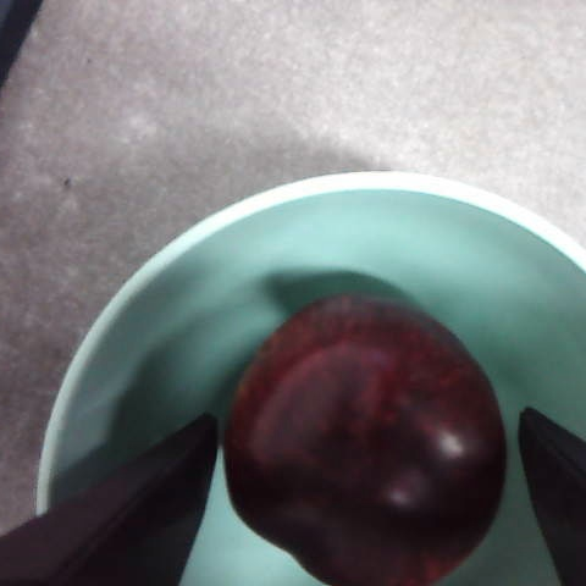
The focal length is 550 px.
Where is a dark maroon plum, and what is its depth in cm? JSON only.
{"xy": [361, 444], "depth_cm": 9.7}
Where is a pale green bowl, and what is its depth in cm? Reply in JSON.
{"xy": [374, 184], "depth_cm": 10.5}
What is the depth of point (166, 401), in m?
0.128
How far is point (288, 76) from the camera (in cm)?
16.1
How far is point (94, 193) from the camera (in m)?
0.156
